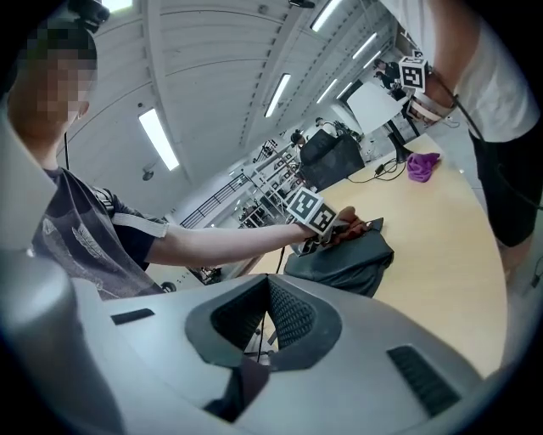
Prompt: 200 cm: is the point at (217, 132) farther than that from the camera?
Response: yes

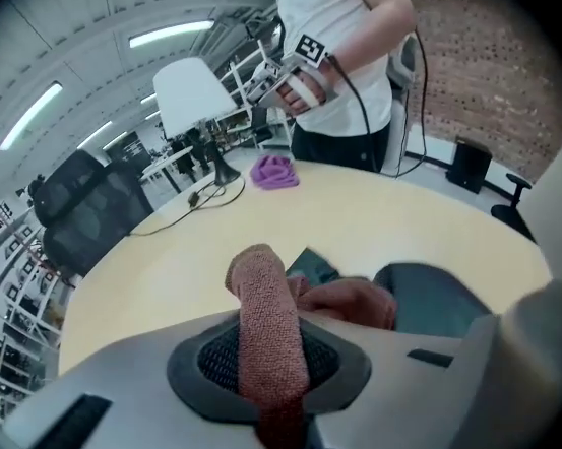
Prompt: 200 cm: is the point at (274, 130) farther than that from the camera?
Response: yes

